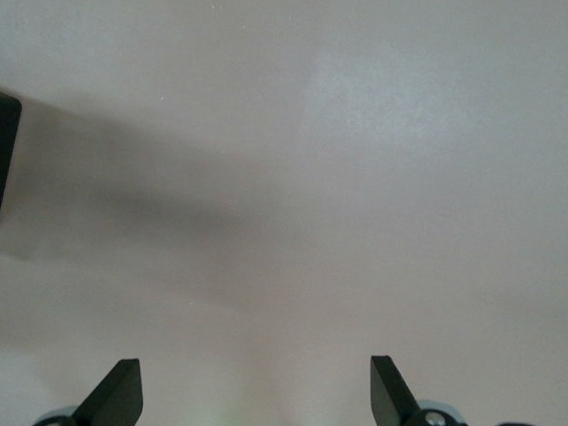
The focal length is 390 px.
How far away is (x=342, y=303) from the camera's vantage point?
62.7 centimetres

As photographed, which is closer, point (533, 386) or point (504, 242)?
point (504, 242)

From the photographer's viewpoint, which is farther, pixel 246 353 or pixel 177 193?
pixel 246 353

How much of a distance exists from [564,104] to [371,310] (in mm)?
409

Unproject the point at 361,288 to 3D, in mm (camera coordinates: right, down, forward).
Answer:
(123, 121, 620)

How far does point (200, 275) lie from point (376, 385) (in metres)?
0.513

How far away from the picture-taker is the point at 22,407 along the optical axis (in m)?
0.696

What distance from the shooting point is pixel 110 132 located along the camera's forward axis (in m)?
0.577

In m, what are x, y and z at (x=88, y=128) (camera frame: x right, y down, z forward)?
(-0.291, -0.125, 0.577)

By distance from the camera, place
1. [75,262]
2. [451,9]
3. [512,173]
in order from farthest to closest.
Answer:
[75,262] → [512,173] → [451,9]

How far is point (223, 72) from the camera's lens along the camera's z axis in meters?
0.554

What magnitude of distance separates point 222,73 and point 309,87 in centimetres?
12.5

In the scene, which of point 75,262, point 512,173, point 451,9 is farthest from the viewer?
point 75,262

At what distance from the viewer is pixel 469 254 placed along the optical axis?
60.1cm

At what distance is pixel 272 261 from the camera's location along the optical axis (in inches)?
24.20

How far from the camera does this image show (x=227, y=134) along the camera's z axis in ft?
1.880

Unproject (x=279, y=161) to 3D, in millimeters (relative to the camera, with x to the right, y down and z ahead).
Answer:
(-7, -76, 579)

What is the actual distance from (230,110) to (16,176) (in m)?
0.349

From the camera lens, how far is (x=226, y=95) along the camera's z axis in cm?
56.1

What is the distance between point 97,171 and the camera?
0.591 m

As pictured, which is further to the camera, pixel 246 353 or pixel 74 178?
pixel 246 353

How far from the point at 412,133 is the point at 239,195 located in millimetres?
270

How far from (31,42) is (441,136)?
60.0 centimetres
